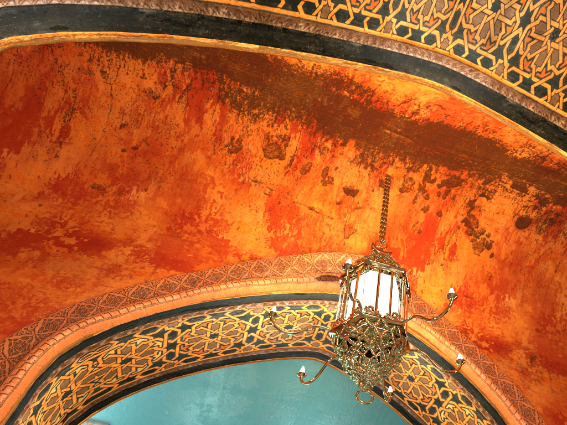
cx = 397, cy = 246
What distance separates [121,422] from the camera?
243 inches

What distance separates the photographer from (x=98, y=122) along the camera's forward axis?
13.4 ft

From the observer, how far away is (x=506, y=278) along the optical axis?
16.0ft

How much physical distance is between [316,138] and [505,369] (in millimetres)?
2775

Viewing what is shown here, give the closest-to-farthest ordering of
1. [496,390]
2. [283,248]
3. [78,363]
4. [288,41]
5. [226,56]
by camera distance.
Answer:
[288,41]
[78,363]
[226,56]
[496,390]
[283,248]

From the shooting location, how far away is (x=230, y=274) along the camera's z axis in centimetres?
401

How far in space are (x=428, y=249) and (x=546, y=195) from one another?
4.16 feet

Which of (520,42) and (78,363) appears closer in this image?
(520,42)

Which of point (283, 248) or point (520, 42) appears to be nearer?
point (520, 42)

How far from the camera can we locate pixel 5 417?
108 inches

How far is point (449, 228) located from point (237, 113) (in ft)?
7.46

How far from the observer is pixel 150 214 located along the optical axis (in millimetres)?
4092

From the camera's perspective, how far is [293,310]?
4.40m

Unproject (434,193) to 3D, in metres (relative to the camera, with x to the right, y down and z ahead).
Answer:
(0.36, -0.52, 4.64)

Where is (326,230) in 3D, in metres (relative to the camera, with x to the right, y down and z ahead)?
(-0.67, -0.15, 4.49)

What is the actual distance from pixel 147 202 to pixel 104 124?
77 centimetres

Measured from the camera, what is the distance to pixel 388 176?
431 cm

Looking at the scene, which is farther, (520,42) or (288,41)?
(520,42)

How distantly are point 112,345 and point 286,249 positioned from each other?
154 cm

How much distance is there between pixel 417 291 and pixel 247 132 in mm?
2183

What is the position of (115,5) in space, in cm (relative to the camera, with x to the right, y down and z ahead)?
(-124, -105, 205)

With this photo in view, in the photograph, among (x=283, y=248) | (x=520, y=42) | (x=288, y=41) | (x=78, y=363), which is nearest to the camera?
(x=288, y=41)

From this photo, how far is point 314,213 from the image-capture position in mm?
4486
